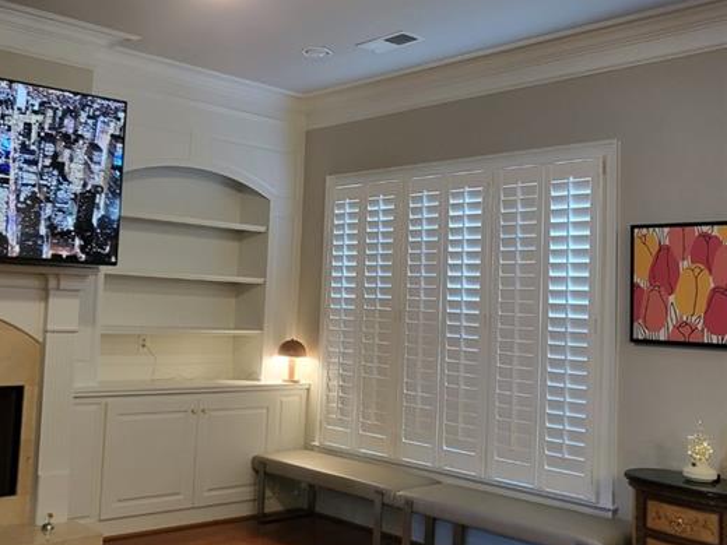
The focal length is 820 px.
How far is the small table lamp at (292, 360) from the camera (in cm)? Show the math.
Endpoints: (291, 337), (291, 383)
Real size ≈ 33.6 cm
Size in pixels = 383 - 337 = 46 px
Distance = focal length · real size / size in pixels = 820 · 33.6 / 46 = 599.0 cm
